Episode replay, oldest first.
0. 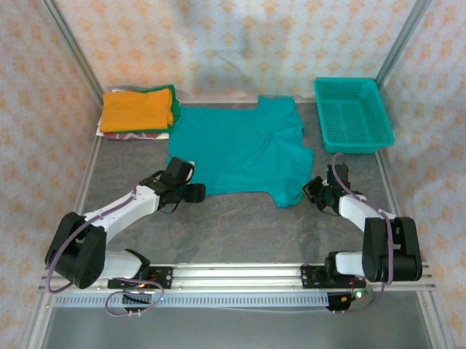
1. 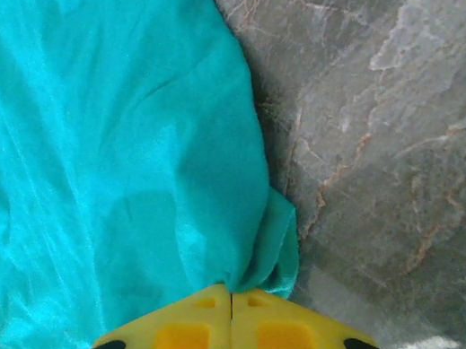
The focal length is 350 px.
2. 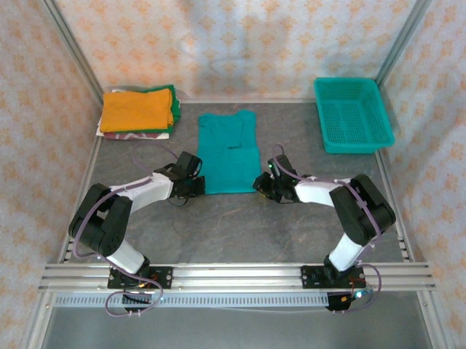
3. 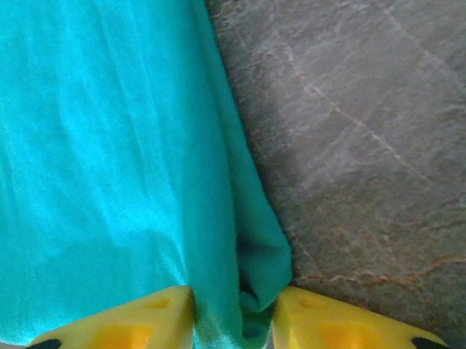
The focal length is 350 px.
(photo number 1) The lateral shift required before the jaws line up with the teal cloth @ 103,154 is 5 centimeters left.
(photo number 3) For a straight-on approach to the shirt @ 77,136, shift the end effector 5 centimeters left and 3 centimeters up.
